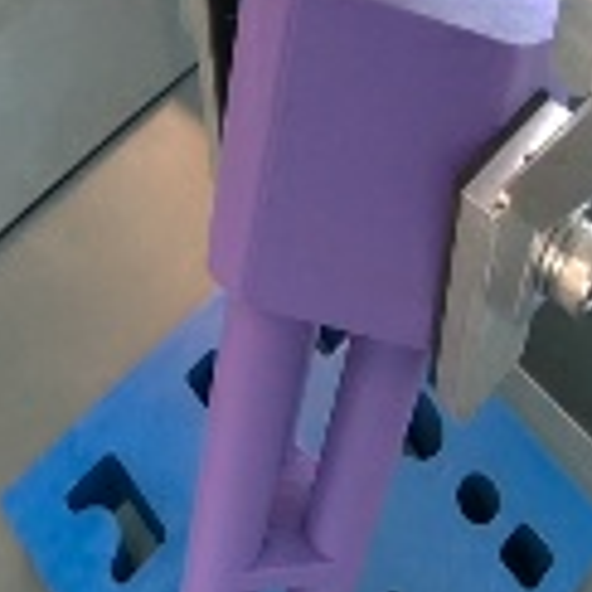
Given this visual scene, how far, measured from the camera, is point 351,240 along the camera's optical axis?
0.390ft

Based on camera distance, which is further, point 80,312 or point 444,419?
point 80,312

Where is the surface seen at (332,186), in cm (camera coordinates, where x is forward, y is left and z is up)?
(11.5, -0.6, 1.2)

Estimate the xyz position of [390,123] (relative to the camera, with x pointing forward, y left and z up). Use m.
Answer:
(0.111, -0.014, 0.018)

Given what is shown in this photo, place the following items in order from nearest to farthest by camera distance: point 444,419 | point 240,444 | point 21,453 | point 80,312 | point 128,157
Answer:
point 240,444 < point 444,419 < point 21,453 < point 80,312 < point 128,157

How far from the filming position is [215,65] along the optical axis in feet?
0.464

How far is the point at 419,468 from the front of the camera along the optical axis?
0.399 m

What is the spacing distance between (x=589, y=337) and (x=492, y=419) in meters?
0.082

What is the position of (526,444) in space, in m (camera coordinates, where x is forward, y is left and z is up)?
(0.406, -0.126, -0.061)

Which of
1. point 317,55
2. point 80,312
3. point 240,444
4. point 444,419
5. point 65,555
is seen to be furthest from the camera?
point 80,312

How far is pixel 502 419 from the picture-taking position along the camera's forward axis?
41.2 centimetres

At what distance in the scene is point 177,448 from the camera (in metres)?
0.403

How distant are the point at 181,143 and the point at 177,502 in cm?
23.9

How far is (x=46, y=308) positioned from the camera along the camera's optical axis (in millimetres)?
501

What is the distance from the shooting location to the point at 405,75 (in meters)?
0.109

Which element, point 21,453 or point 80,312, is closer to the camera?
point 21,453

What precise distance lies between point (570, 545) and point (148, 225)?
0.315m

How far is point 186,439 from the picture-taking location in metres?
0.406

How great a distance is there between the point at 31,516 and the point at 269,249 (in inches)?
12.18

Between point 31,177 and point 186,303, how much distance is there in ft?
0.425

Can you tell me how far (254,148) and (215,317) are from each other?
1.080 feet

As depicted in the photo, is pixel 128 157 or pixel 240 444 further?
pixel 128 157

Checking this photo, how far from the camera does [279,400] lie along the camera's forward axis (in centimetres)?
13.9
